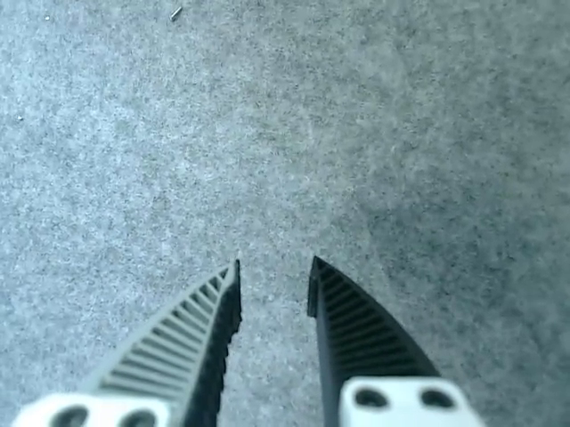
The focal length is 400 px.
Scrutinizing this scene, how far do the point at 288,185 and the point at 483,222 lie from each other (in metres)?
0.094

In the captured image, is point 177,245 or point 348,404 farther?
point 177,245

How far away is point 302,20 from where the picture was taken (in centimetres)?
20.9

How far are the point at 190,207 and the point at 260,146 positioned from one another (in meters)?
0.049

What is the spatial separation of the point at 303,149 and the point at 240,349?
0.343 feet

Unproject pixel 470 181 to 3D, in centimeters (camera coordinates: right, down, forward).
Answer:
(8.8, -1.6, 19.1)

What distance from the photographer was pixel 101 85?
0.225 metres

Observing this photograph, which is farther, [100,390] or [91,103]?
[91,103]

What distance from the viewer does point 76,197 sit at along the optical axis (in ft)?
0.727

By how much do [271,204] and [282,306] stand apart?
0.168 ft

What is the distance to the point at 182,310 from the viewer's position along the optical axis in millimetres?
102

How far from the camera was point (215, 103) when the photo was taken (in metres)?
0.213

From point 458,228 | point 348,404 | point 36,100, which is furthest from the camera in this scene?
point 36,100

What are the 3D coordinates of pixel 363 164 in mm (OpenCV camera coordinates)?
(39, -26, 198)

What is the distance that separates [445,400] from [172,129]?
0.606 feet

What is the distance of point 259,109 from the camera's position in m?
0.209

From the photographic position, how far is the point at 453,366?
0.185 meters

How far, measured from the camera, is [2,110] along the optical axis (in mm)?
235

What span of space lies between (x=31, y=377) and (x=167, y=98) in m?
0.169

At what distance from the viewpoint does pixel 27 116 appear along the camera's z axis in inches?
9.10

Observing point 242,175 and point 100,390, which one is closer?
point 100,390

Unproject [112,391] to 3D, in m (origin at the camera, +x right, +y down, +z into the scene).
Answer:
(-0.033, 0.034, 0.077)

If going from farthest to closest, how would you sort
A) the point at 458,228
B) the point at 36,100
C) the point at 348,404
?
the point at 36,100 > the point at 458,228 > the point at 348,404
